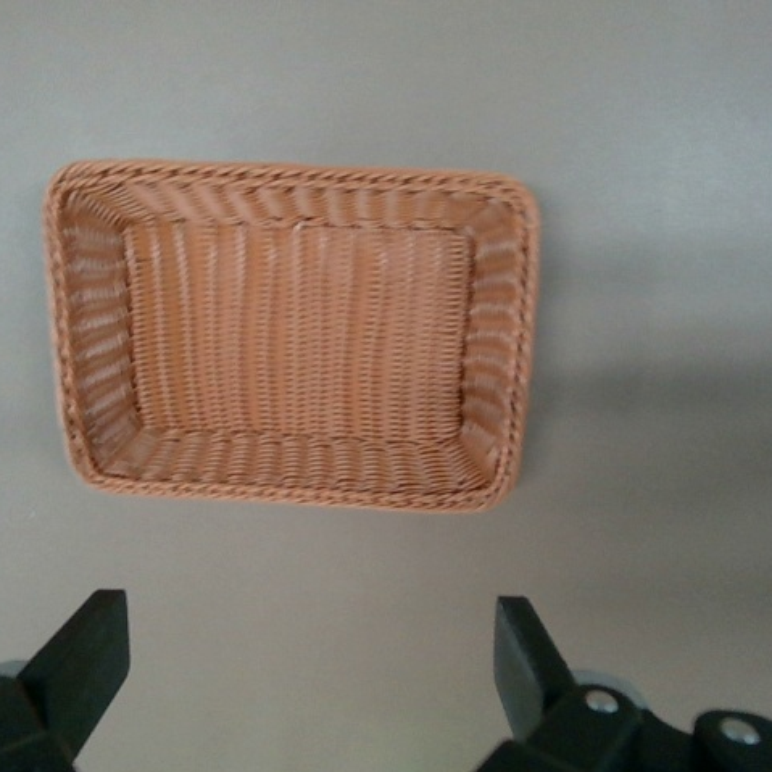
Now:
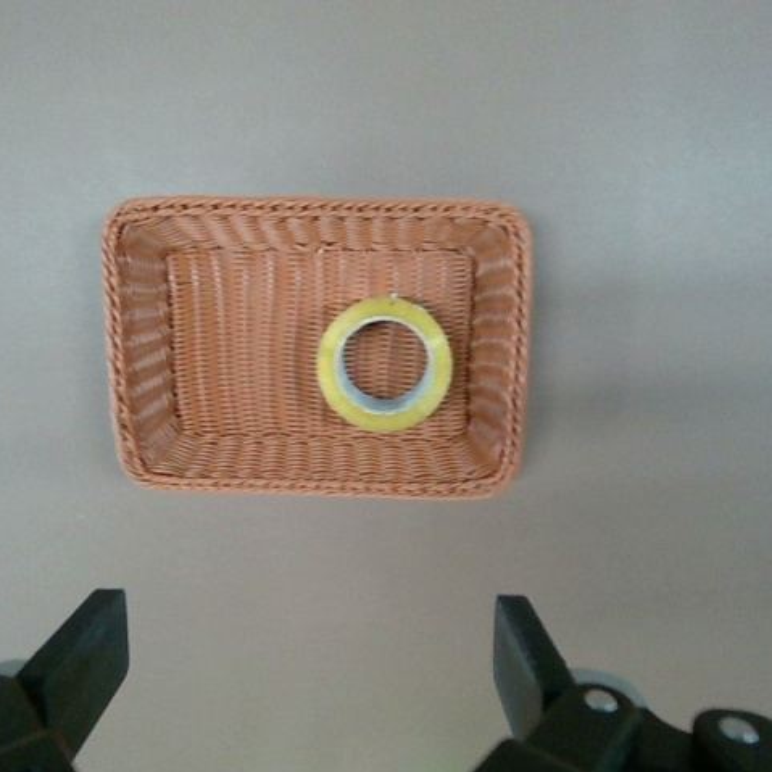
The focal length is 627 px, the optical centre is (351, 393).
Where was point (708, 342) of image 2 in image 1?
[734, 341]
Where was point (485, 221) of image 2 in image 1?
[487, 197]
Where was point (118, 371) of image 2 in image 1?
[64, 360]
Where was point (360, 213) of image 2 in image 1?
[341, 184]
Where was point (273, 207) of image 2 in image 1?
[240, 174]
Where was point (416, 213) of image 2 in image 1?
[407, 185]
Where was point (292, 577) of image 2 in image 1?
[263, 587]
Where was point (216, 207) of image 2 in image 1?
[175, 173]
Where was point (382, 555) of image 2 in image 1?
[362, 565]
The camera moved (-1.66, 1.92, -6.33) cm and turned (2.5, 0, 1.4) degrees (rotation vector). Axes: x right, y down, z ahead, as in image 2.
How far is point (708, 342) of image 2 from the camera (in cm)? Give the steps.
Match in image 1: (734, 341)
Lens distortion: small
Without the rotation = (734, 341) rotated by (-2.5, 0, -1.4) degrees = (732, 359)
Parallax in x = 732 - 708 = 24 px
Pixels from centre = 732 - 351 = 381 px
Depth = (focal length * move right - pixels from centre * move ahead) / parallax = (627 * (-1.66) - 381 * (-6.33)) / 24 = (-1040.82 - (-2411.73)) / 24 = 1370.91 / 24 = 57.1 cm
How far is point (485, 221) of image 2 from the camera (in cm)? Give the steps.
Match in image 1: (487, 197)
Lens distortion: small
Without the rotation = (487, 197) rotated by (-2.5, 0, -1.4) degrees = (481, 223)
Parallax in x = 481 - 485 = -4 px, too small to triangulate
Estimated depth ≈ 49.3 cm
